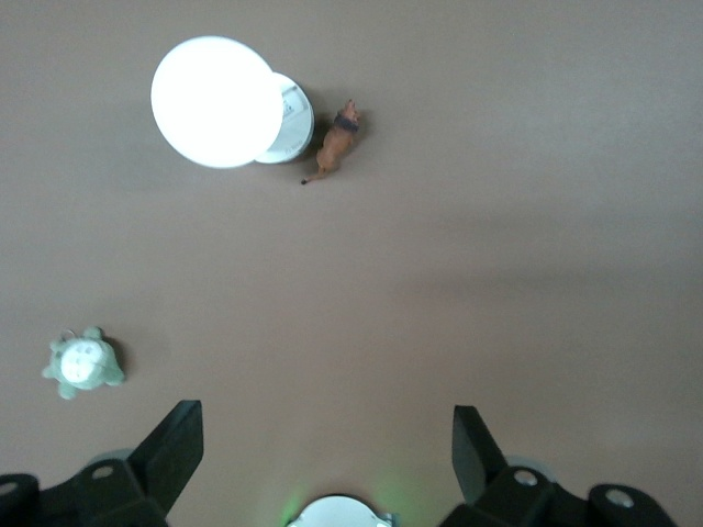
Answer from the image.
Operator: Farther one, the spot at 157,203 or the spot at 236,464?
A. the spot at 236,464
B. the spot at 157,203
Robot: A.
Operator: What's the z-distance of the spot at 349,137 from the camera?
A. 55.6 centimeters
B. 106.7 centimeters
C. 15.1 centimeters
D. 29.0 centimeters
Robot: A.
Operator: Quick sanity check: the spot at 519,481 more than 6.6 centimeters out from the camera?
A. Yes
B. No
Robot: A.
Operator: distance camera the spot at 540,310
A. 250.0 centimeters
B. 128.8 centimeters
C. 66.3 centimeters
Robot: C.
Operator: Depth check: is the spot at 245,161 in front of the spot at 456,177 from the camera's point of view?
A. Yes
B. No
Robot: A.
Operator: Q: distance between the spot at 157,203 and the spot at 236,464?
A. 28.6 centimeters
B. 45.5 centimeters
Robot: B.
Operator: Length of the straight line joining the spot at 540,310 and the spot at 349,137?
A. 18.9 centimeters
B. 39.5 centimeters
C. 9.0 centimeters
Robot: B.
